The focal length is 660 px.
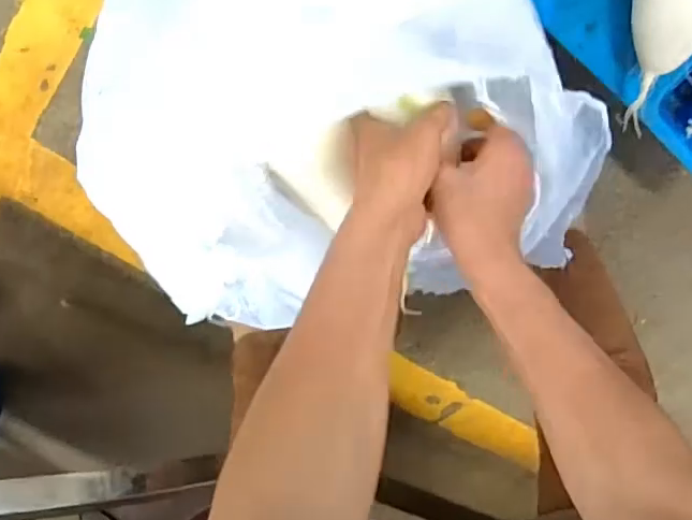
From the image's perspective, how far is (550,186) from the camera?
463 mm

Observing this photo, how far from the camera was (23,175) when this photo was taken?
0.764 m

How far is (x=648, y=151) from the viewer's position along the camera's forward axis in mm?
757

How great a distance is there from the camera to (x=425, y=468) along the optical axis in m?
1.182

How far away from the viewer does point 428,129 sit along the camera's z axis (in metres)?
0.431

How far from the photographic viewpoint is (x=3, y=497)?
59.6 centimetres

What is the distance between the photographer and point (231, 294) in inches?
21.46
